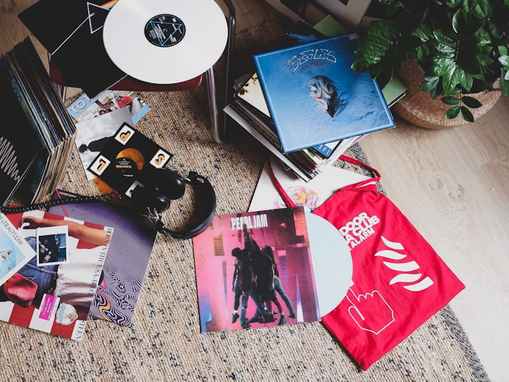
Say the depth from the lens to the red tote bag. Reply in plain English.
The z-distance from the camera to the red tote bag is 1.85 m.
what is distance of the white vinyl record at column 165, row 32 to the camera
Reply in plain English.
The depth of the white vinyl record at column 165, row 32 is 1.57 m.
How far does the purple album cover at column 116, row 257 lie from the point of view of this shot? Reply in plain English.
The camera depth at the purple album cover at column 116, row 257 is 1.87 m.
